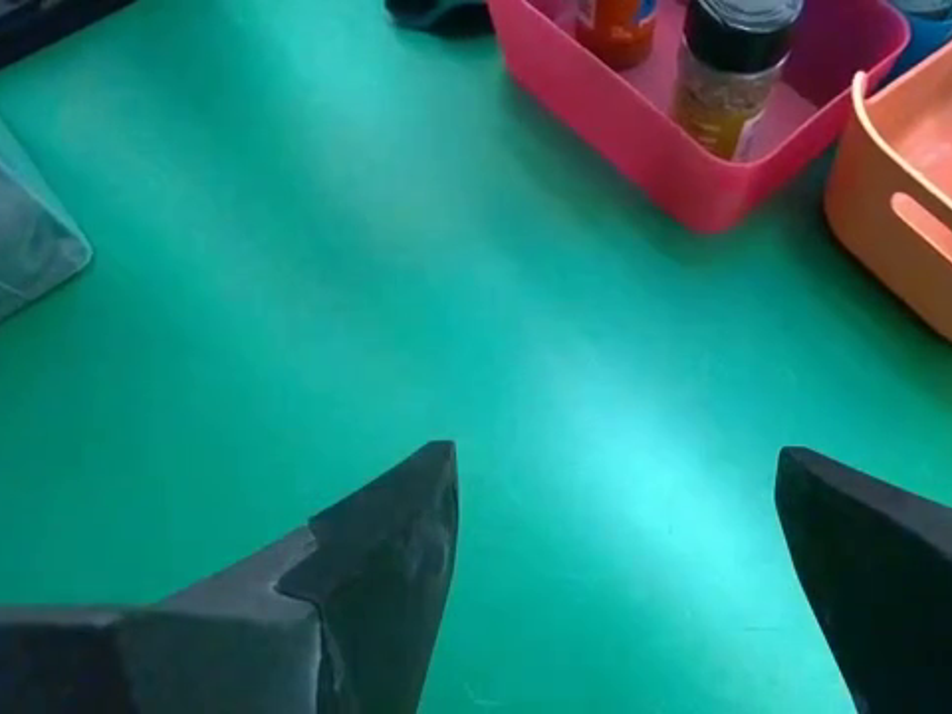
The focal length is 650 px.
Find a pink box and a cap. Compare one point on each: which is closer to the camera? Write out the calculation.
Pink box: at (607, 102), depth ≈ 30.6 cm
Cap: at (736, 28), depth ≈ 24.0 cm
Compare the depths: 24.0 < 30.6
Answer: cap
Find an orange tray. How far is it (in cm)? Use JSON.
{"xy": [891, 219], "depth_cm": 27.9}
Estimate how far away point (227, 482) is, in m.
0.289
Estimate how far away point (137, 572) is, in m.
0.275
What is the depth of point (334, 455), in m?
0.292
